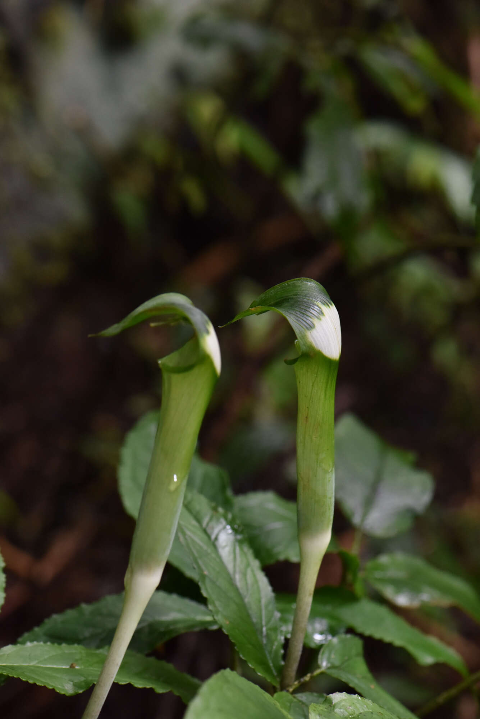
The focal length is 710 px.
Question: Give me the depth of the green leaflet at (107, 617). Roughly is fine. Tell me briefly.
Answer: Depth: 26 cm.

